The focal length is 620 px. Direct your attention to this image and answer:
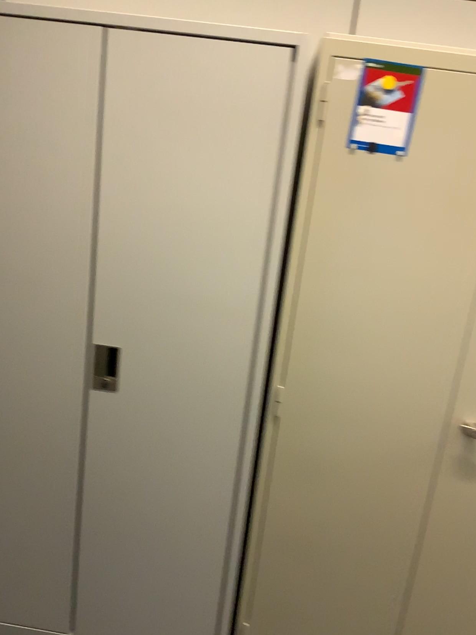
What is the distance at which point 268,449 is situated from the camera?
5.75 feet

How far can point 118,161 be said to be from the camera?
1574 mm

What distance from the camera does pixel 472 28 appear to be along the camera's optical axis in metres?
1.90

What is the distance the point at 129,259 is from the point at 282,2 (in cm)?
99

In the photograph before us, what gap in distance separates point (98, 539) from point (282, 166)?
122cm

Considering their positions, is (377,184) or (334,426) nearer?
(377,184)

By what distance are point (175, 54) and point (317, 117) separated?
37 cm

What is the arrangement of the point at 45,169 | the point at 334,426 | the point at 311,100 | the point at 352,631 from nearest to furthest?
the point at 311,100 < the point at 45,169 < the point at 334,426 < the point at 352,631

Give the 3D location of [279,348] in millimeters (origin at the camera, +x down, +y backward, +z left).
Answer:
(85, -1685, -114)

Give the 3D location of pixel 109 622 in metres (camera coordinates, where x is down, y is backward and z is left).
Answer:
(0.97, -1.94, 0.41)

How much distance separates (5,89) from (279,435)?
1170 millimetres

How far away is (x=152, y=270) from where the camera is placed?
1.64m

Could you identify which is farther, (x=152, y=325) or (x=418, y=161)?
(x=152, y=325)

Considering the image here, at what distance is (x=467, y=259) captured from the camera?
1.58 metres

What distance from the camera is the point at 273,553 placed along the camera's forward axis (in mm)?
1841

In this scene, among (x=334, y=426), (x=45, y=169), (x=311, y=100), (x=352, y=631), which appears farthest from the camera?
(x=352, y=631)

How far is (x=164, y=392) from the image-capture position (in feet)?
5.64

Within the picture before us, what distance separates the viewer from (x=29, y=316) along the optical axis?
5.61 feet

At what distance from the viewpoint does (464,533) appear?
70.0 inches

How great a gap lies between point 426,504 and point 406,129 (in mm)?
1036

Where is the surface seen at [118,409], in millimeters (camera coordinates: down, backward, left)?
(261, -1746, 341)

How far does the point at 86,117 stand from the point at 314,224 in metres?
0.64
